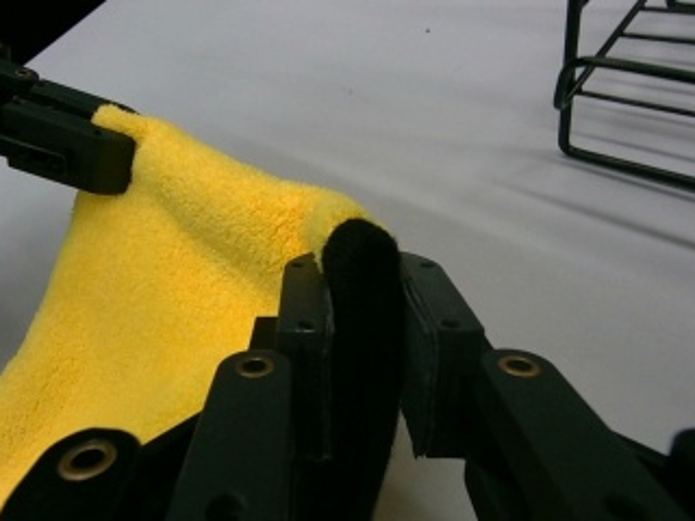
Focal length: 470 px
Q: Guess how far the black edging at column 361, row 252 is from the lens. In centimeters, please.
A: 8.9cm
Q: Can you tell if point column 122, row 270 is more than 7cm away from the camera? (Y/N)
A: Y
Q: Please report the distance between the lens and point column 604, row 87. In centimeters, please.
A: 22.3cm
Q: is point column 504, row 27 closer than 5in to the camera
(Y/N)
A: N
